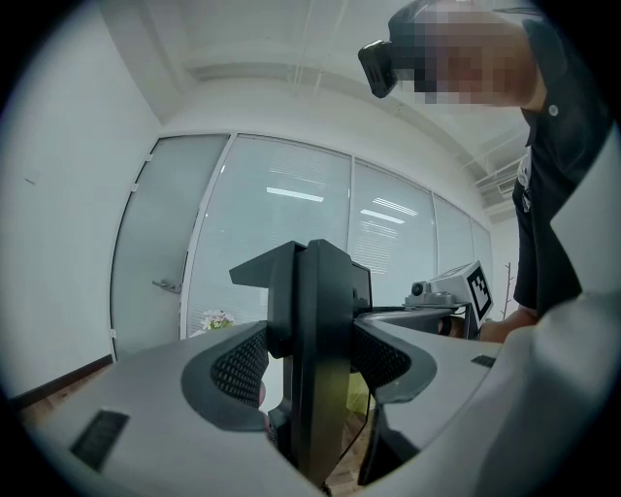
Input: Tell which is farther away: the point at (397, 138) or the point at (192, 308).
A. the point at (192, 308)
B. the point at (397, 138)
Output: B
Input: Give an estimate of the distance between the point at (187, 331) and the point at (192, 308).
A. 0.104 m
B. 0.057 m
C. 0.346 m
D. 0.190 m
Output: D
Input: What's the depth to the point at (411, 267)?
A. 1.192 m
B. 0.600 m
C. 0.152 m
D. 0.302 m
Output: A
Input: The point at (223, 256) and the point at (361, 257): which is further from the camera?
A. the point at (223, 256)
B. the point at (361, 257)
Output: B
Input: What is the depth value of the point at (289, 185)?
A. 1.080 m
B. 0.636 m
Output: A
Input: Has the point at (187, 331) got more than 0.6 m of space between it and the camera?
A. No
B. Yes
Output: B
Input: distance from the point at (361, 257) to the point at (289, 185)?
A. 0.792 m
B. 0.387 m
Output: A
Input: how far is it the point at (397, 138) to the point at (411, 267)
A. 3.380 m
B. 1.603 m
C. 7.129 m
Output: B
